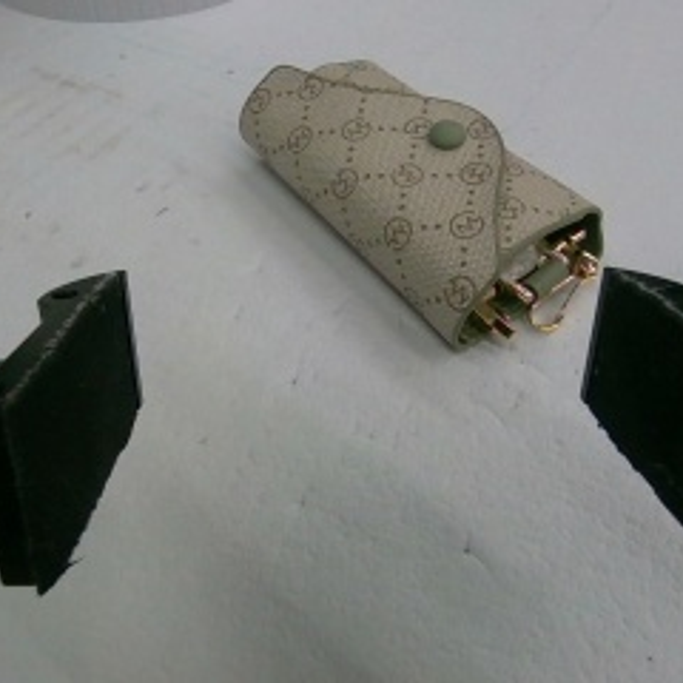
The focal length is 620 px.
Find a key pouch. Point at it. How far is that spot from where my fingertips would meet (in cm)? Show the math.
Where the fingertips would meet: pixel (361, 377), depth ≈ 11.2 cm
Key pouch: pixel (422, 194), depth ≈ 16.3 cm
Ahead = object depth − fingertip depth = 16.3 − 11.2 = 5.1 cm
Right of the fingertips ≈ 2.0 cm
Down from the fingertips ≈ -4.5 cm
Total distance = √(ahead² + right² + down²) = √(5.1² + 2.0² + (-4.5)²) = 7.1 cm
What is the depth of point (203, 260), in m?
0.188
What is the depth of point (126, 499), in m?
0.143
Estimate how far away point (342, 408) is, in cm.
15.6
